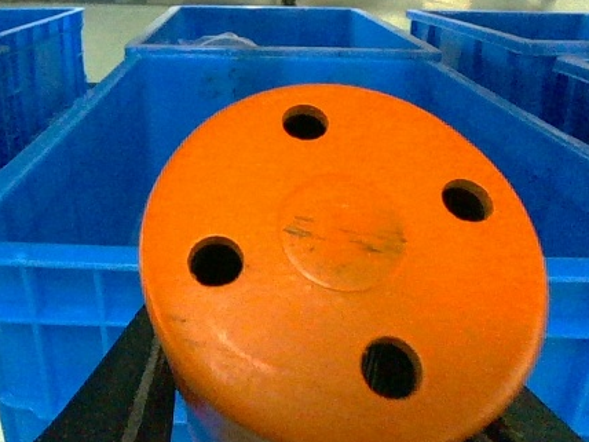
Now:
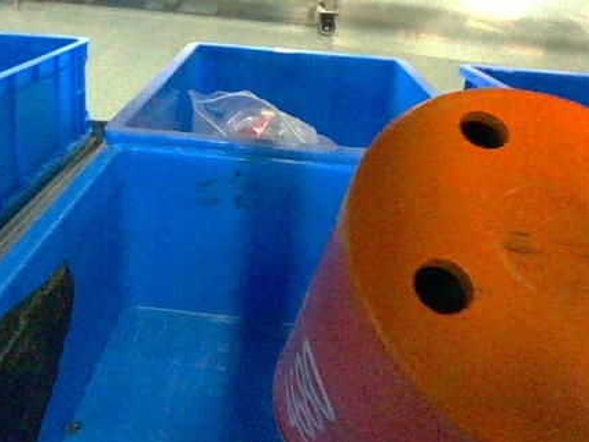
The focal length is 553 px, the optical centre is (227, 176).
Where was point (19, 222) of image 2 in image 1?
hidden
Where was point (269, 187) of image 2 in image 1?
[258, 79]
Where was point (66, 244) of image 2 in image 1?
[117, 106]
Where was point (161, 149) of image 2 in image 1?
[172, 55]
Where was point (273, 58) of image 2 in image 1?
[246, 14]
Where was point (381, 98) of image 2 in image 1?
[342, 43]
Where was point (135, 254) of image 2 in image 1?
[156, 143]
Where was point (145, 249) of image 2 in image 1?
[163, 139]
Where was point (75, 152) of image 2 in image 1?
hidden
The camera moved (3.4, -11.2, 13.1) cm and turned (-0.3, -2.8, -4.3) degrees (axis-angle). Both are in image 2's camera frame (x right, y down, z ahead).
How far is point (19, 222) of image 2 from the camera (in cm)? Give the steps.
Match in image 1: hidden, so can't triangulate
Estimated depth ≈ 67.4 cm
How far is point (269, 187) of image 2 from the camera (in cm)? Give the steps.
Match in image 1: (258, 79)
Lens distortion: small
Without the rotation = (258, 79) rotated by (0.3, 2.8, 4.3) degrees = (293, 79)
Disparity in y = 79 - 187 = -108 px
Pixels from centre = 79 - 176 = -97 px
Depth = (focal length × move down - pixels from centre × move ahead) / disparity = (553 × (-11.2) - (-97) × 13.1) / (-108) = (-6193.6 - (-1270.7)) / (-108) = -4922.9 / (-108) = 45.6 cm
